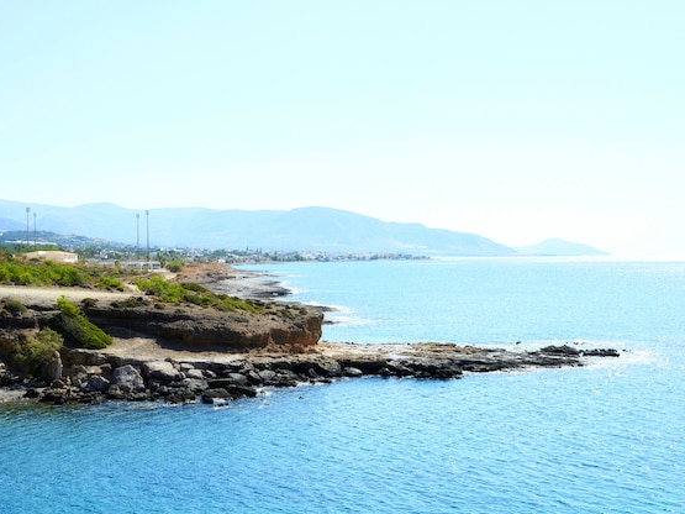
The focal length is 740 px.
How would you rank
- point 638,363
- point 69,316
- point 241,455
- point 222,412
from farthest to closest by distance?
point 638,363 → point 69,316 → point 222,412 → point 241,455

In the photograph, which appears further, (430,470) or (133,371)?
(133,371)

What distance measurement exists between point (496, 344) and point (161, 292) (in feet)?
111

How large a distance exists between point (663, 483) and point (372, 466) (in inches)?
498

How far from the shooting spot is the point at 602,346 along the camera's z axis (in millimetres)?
74564

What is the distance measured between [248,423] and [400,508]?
14575mm

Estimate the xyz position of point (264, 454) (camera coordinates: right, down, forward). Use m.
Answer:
(-3.80, 9.64, 36.40)

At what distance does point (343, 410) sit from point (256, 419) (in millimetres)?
5677

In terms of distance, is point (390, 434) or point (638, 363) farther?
point (638, 363)

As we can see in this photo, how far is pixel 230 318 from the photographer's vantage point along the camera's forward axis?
5885cm

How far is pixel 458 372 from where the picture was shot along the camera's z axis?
57.5 metres

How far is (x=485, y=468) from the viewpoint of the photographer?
34.1 meters

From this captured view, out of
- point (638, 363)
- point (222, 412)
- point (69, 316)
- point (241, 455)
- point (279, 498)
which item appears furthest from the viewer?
point (638, 363)

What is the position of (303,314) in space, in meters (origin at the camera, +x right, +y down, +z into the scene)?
(-3.51, 5.10, 66.05)

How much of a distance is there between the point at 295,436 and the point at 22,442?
13602 mm

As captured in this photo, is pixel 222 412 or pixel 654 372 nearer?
pixel 222 412

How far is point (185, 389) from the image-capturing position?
48068 mm

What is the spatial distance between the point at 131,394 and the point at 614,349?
152 ft

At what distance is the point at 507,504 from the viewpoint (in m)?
29.5

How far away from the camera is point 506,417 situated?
144 ft

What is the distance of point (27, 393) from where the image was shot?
151 ft

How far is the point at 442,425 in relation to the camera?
4198 cm

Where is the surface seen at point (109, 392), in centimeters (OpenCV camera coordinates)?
(-1477, 856, 4706)
